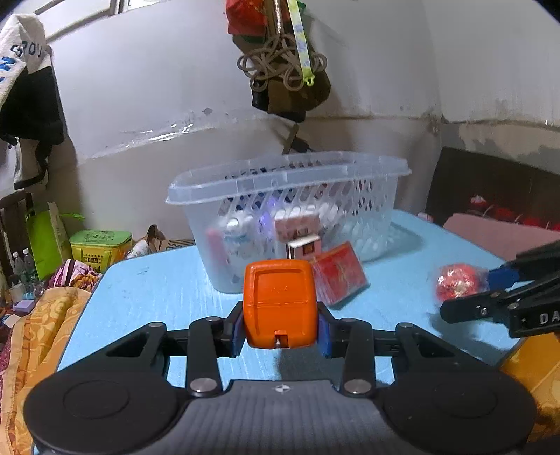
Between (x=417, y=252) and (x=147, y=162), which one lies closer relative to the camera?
(x=417, y=252)

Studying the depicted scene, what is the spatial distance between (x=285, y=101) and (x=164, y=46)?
593 mm

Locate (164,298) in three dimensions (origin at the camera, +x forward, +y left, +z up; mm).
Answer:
(286, 138, -60)

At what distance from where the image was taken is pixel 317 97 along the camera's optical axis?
76.8 cm

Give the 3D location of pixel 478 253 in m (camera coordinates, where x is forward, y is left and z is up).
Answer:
(0.308, -0.299, -0.009)

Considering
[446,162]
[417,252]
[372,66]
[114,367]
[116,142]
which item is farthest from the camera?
[446,162]

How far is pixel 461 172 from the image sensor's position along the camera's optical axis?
986mm

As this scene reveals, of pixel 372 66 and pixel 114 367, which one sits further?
pixel 372 66

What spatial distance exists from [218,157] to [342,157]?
2.291 feet

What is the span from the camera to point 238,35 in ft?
2.453

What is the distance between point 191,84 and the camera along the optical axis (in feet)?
2.750

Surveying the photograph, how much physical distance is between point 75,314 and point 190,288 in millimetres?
574

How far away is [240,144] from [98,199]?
65.8 centimetres

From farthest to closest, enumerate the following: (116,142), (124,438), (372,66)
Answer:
(372,66), (116,142), (124,438)

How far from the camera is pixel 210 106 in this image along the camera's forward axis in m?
0.893

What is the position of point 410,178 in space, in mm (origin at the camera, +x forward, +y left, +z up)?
(1185, -665, 358)

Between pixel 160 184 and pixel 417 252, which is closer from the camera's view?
pixel 417 252

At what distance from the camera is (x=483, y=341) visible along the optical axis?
16.9 cm

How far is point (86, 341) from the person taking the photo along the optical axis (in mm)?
212

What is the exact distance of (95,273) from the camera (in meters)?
0.790

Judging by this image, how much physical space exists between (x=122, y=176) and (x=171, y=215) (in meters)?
0.279

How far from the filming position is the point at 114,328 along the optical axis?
23.4 centimetres

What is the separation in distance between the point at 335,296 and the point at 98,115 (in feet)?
3.736
